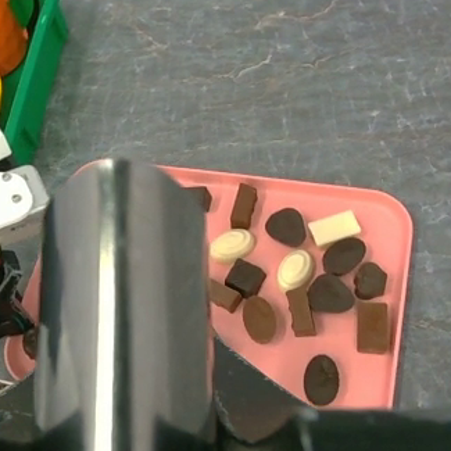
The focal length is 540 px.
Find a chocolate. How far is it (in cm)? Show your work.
Pixel: (285, 226)
Endpoints: (274, 214), (303, 242)
Span in pixels = √((303 − 274)² + (242 − 214)²) = 40 px
True span ≈ 3.3 cm
Depth = focal length × true span / span in pixels = 540 × 3.3 / 40 = 44.5 cm
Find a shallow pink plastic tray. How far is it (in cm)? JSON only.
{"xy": [368, 376], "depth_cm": 39.0}
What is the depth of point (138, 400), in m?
0.071
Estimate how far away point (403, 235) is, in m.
0.426
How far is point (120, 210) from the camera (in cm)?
8.2
